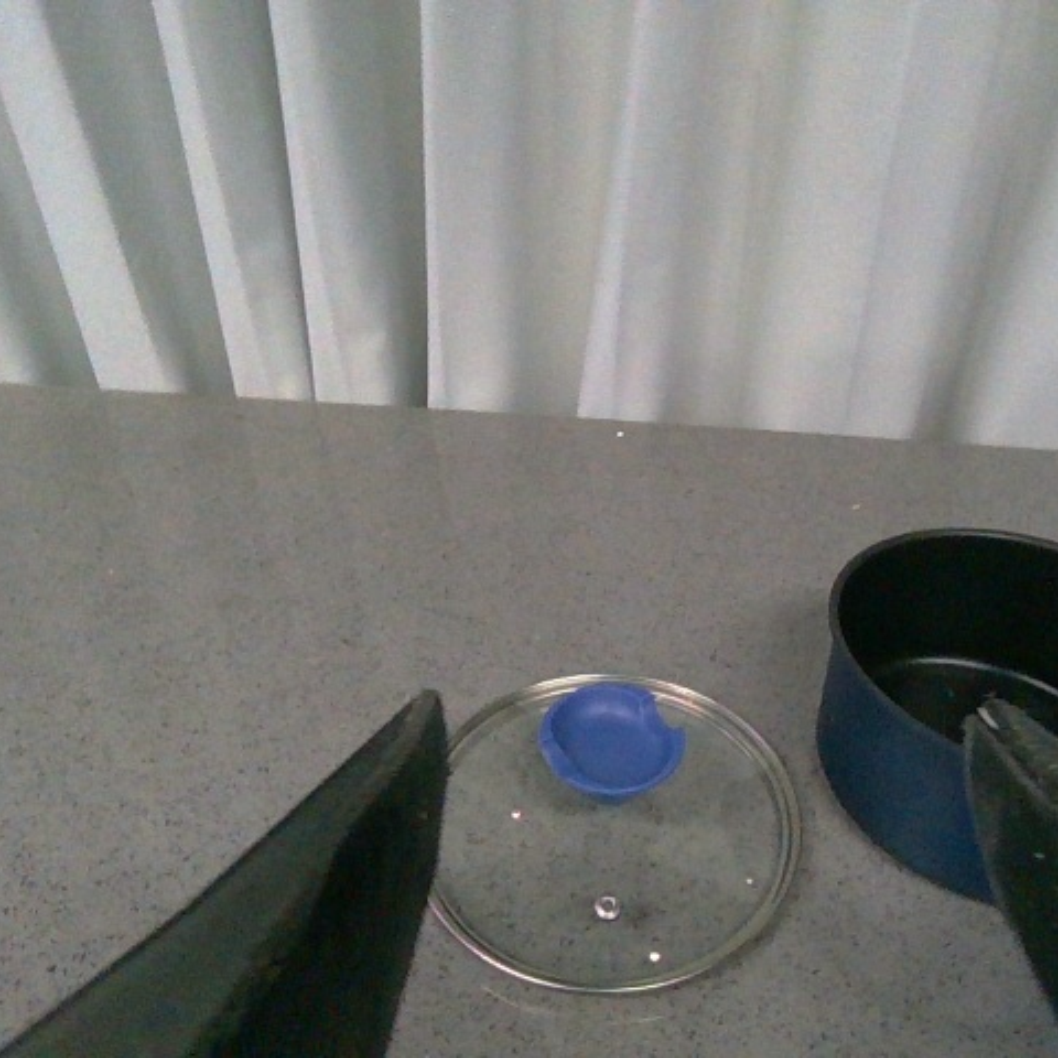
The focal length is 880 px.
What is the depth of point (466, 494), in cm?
63.6
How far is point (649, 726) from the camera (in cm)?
36.5
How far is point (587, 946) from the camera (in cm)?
33.6
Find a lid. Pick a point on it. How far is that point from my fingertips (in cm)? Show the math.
Where the fingertips would meet: at (697, 728), depth ≈ 10.2 cm
Lid: at (611, 827), depth ≈ 38.4 cm
Ahead = object depth - fingertip depth = 38.4 - 10.2 = 28.2 cm
Right of the fingertips ≈ -1.2 cm
Down from the fingertips ≈ 10.3 cm
Straight-line distance = sqrt(ahead^2 + right^2 + down^2) = sqrt(28.2^2 + (-1.2)^2 + 10.3^2) = 30.0 cm
